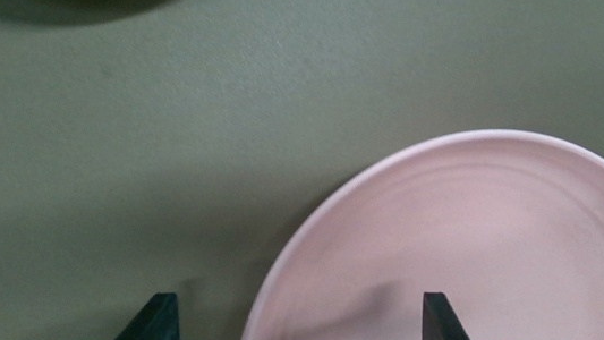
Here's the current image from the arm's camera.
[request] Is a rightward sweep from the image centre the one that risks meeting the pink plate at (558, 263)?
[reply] Yes.
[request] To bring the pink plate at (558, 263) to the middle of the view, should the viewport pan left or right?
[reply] Right.
